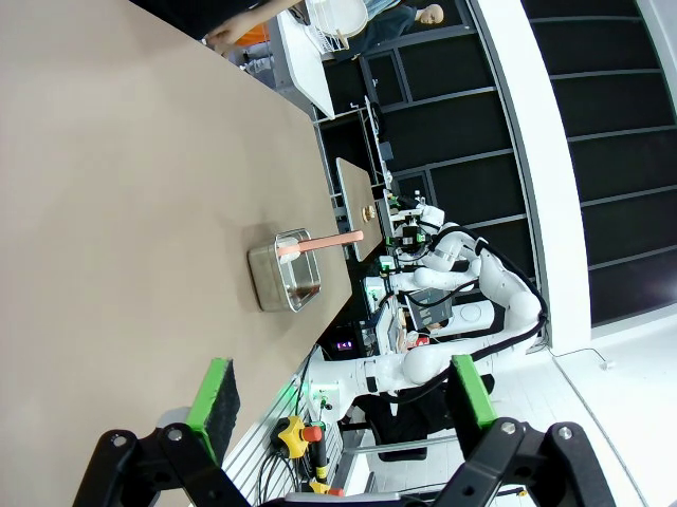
**Question:** What's the distance to the spot at (575, 138) from the camera position? Answer in feet. A rough figure will do.
**Answer:** approx. 11 feet

**Question:** Depth of the table at (116, 211) from the viewer? Answer in feet. A rough figure will do.
**Answer:** approx. 1 foot

**Question:** I need the depth offset of the spot at (480, 83) relative to the spot at (224, 350), please. Answer in feet. A rough figure will do.
**Answer:** approx. 10 feet

**Question:** What's the distance to the spot at (660, 170) from the camera position? Answer in feet. A rough figure will do.
**Answer:** approx. 11 feet

**Question:** depth of the spot at (658, 173)
Answer in feet. A rough figure will do.
**Answer:** approx. 11 feet

